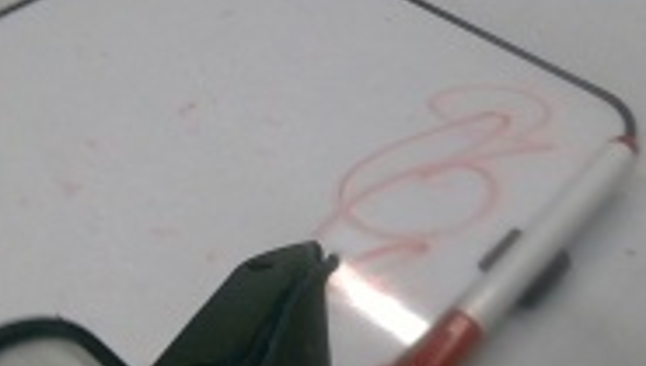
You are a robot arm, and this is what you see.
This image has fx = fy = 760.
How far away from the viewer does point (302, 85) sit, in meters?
0.256 m or so.
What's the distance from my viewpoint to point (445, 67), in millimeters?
That's 255 mm.
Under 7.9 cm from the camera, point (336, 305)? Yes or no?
No
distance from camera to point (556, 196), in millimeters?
207 mm, roughly.
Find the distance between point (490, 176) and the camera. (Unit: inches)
I'd say 8.6 in.
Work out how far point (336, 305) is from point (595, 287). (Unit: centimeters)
Estimated: 6.8 cm.
